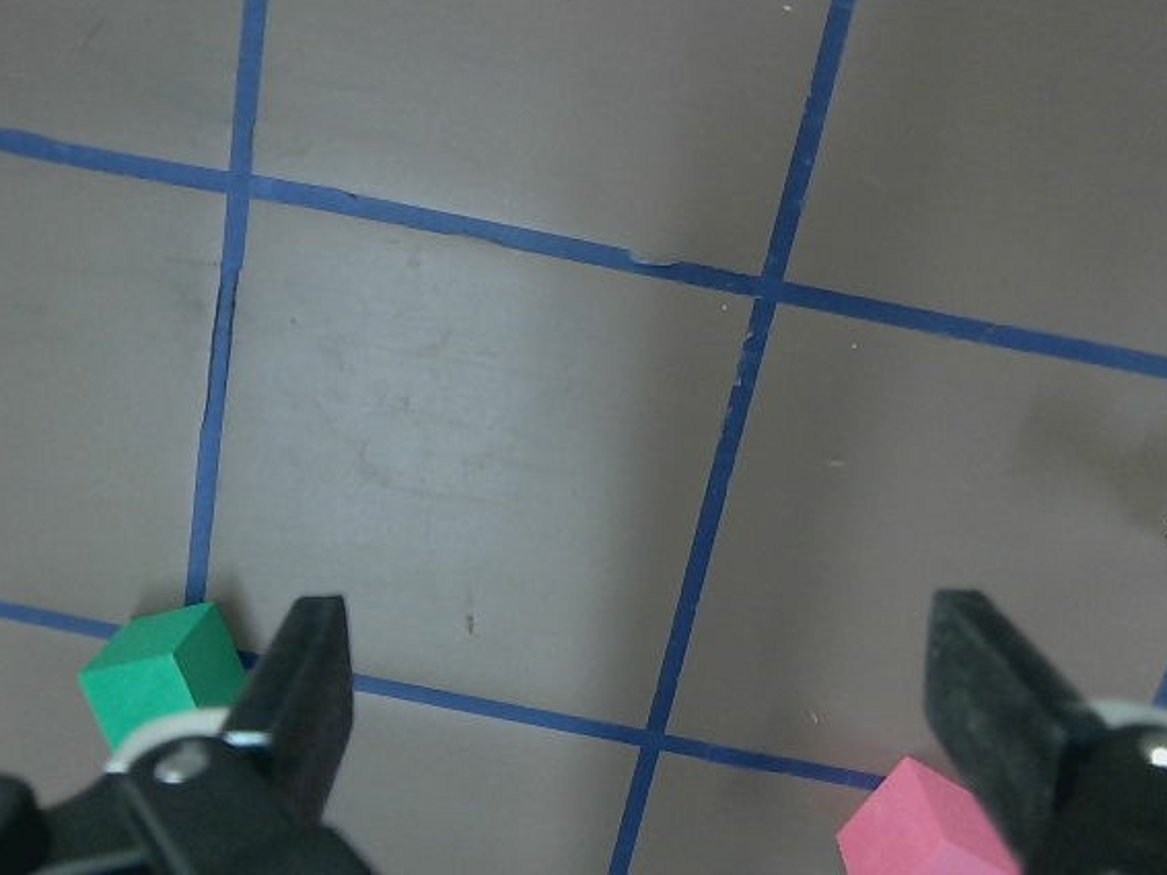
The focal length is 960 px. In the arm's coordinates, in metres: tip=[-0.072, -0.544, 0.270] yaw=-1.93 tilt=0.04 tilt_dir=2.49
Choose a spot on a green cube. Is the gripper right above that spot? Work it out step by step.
Green cube: pixel (173, 659)
Spot straight below the gripper: (615, 309)
Error right in the picture: about -0.202 m
Error up in the picture: about -0.150 m
Picture right, in the arm's axes = (cos(yaw), sin(yaw)) = (cos(-1.93), sin(-1.93)) = (-0.352, -0.936)
Picture up, in the arm's axes = (-sin(yaw), cos(yaw)) = (0.936, -0.352)
Move = error right * picture right + error up * picture up = -0.202 * (-0.352, -0.936) + (-0.150) * (0.936, -0.352) = (-0.069, 0.242) m
Goal = tip + move = (-0.072, -0.544) + (-0.069, 0.242) = (-0.141, -0.302) m
Length of the move = sqrt((-0.069)^2 + 0.242^2) = 0.252 m
Lined up (within 0.02 m)? 0.252 >= 0.02, so no
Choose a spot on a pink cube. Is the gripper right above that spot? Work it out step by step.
Pink cube: pixel (918, 824)
Spot straight below the gripper: (615, 309)
Error right in the picture: about 0.139 m
Error up in the picture: about -0.239 m
Picture right, in the arm's axes = (cos(yaw), sin(yaw)) = (cos(-1.93), sin(-1.93)) = (-0.352, -0.936)
Picture up, in the arm's axes = (-sin(yaw), cos(yaw)) = (0.936, -0.352)
Move = error right * picture right + error up * picture up = 0.139 * (-0.352, -0.936) + (-0.239) * (0.936, -0.352) = (-0.273, -0.046) m
Goal = tip + move = (-0.072, -0.544) + (-0.273, -0.046) = (-0.345, -0.590) m
Length of the move = sqrt((-0.273)^2 + (-0.046)^2) = 0.277 m
Lined up (within 0.02 m)? 0.277 >= 0.02, so no
